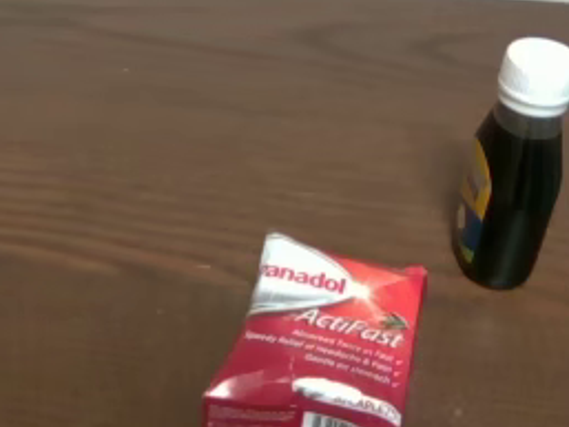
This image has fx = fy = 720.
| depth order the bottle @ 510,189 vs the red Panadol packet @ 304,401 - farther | The bottle. |
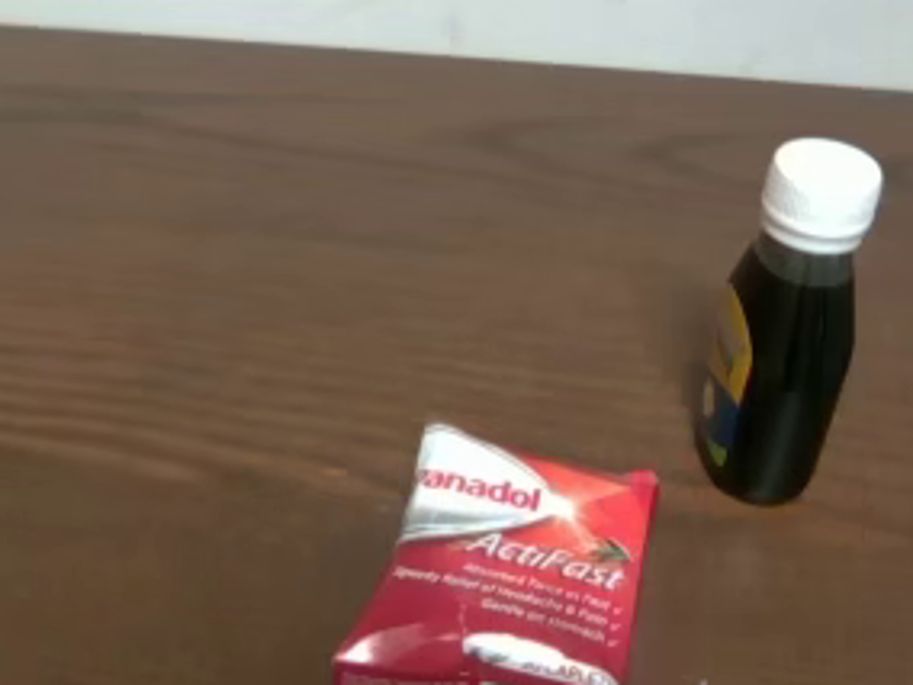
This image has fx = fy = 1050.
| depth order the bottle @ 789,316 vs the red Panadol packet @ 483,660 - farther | The bottle. |
